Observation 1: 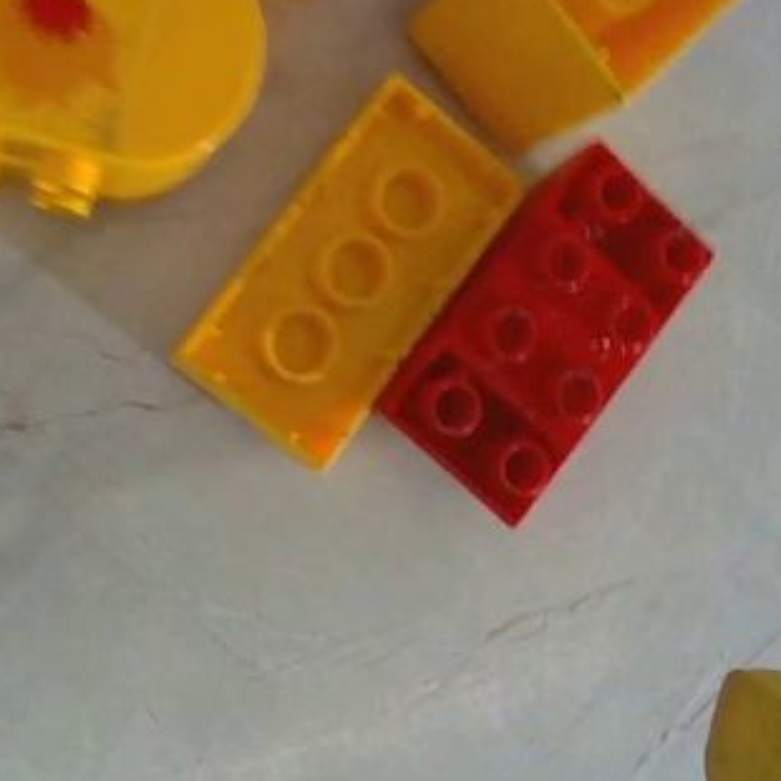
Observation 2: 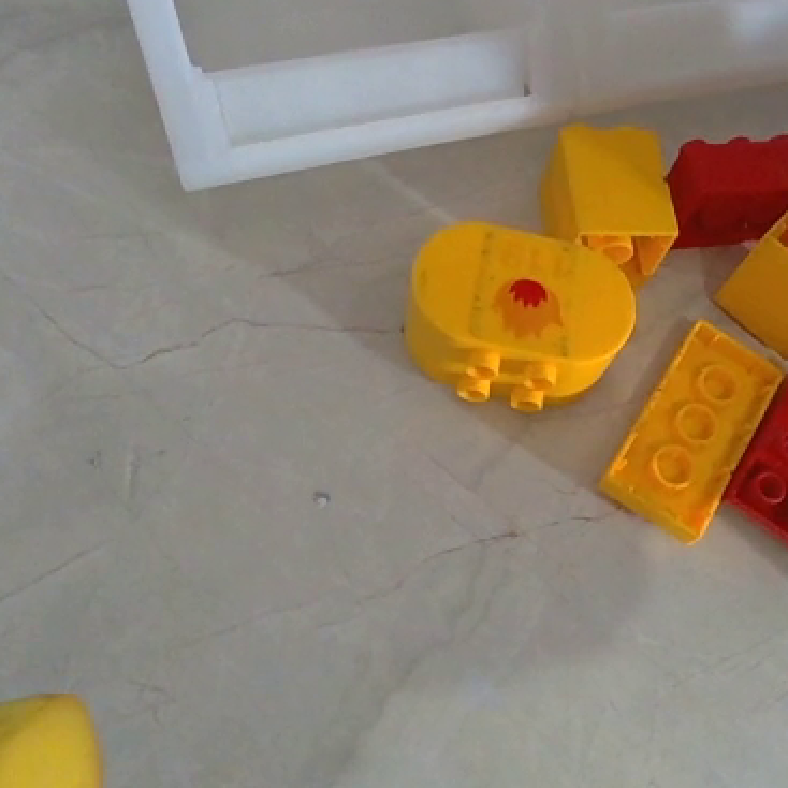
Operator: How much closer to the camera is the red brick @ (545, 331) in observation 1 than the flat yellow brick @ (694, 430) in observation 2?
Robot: 0.082 meters
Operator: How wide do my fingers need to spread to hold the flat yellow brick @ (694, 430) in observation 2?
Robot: About 0.032 meters
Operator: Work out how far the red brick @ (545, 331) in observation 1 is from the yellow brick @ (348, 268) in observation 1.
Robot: About 0.035 meters
